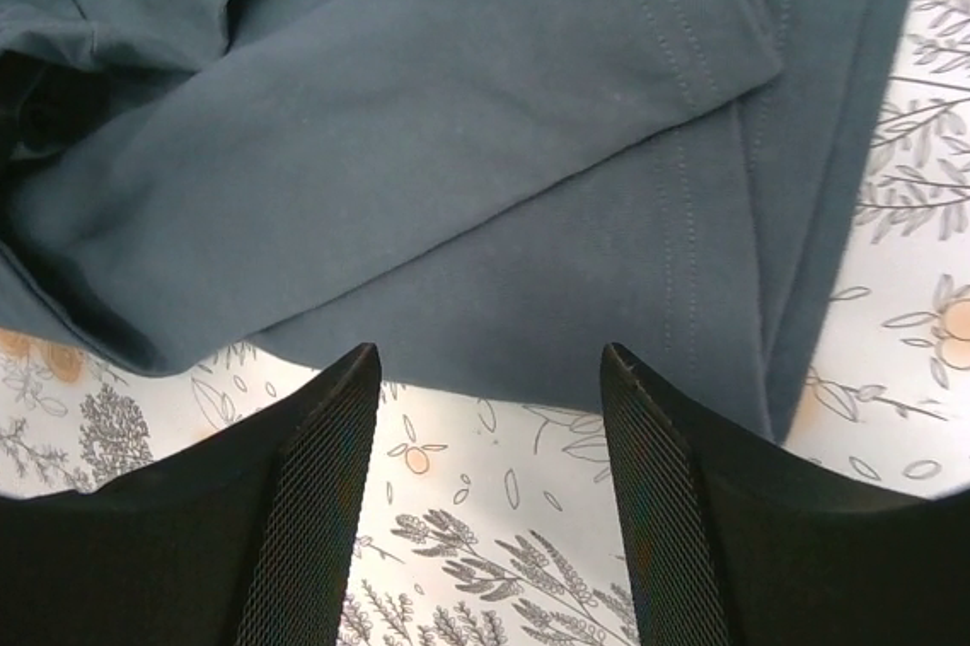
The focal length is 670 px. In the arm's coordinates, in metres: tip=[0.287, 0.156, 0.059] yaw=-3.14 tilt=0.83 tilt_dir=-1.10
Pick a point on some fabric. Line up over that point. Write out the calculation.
Fabric: at (462, 94)
Going straight down, the gripper lands at: (560, 318)
Gap right in the picture ~ -0.031 m
Gap up in the picture ~ 0.062 m
Picture right, in the arm's axes = (cos(yaw), sin(yaw)) = (cos(-3.14), sin(-3.14)) = (-1.000, -0.002)
Picture up, in the arm's axes = (-sin(yaw), cos(yaw)) = (0.002, -1.000)
Move = gap right * picture right + gap up * picture up = -0.031 * (-1.000, -0.002) + 0.062 * (0.002, -1.000) = (0.031, -0.062) m
Target = tip + move = (0.287, 0.156) + (0.031, -0.062) = (0.318, 0.094) m
Length of the move = sqrt(0.031**2 + (-0.062)**2) = 0.069 m
Lined up before the move (within 0.02 m)? 0.069 >= 0.02, so no
